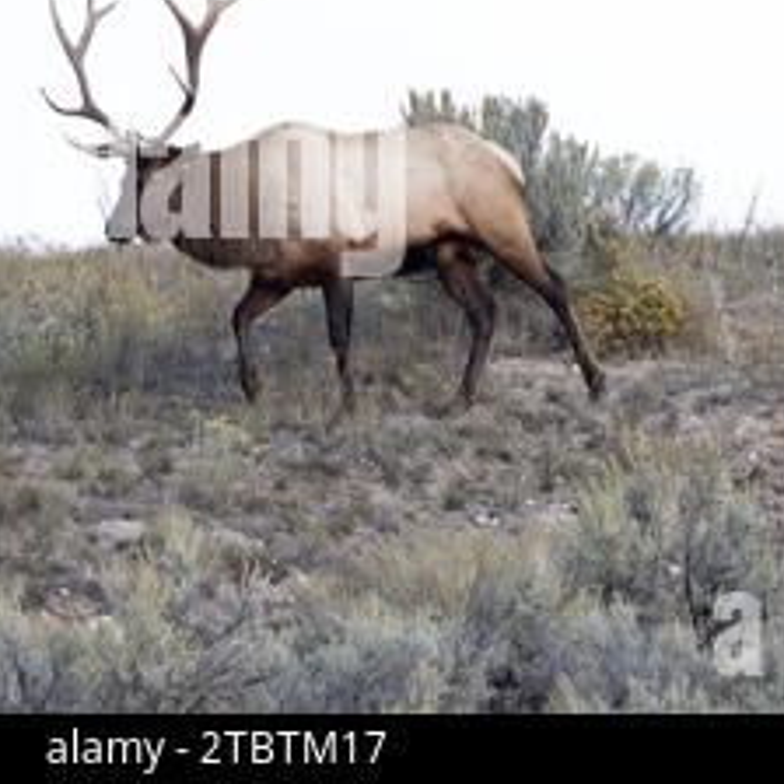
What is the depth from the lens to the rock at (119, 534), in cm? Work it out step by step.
Opposite edges: (92, 532), (148, 529)
True size across the line of sight ~ 24.9 cm
Apparent size = sqrt((148 - 92)**2 + (532 - 529)**2) = 56 px
Focal length ~ 4500 px
Distance from the camera = focal length * true size / apparent size = 4500 * 24.9 / 56 = 2000.9 cm
